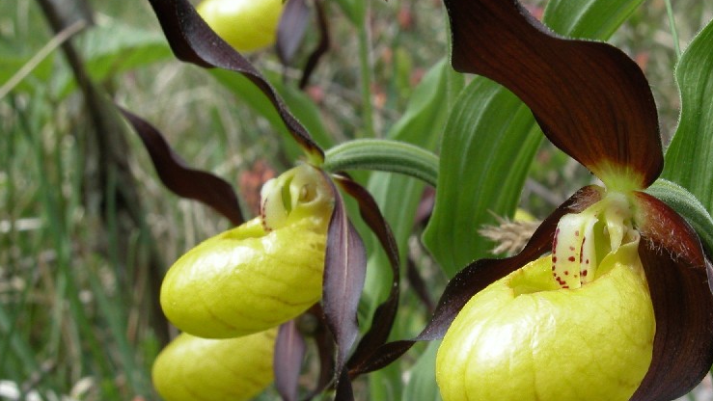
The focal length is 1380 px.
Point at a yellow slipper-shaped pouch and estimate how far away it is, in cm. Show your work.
Pixel: (549, 350)
Opposite edges: (444, 399), (649, 303)
Apparent size = sqrt((649 - 444)**2 + (399 - 303)**2) = 226 px
Real size ~ 3.0 cm
Distance from the camera = focal length * real size / apparent size = 1380 * 3.0 / 226 = 18.3 cm
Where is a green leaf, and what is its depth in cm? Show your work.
Pixel: (479, 171)
Opposite edges: (448, 275), (504, 90)
Apparent size = sqrt((504 - 448)**2 + (275 - 90)**2) = 193 px
Real size ~ 3.2 cm
Distance from the camera = focal length * real size / apparent size = 1380 * 3.2 / 193 = 22.9 cm
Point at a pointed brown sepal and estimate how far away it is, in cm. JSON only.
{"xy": [545, 66], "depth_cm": 18.8}
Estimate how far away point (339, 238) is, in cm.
24.2
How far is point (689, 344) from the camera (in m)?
0.199
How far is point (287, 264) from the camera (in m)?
0.240
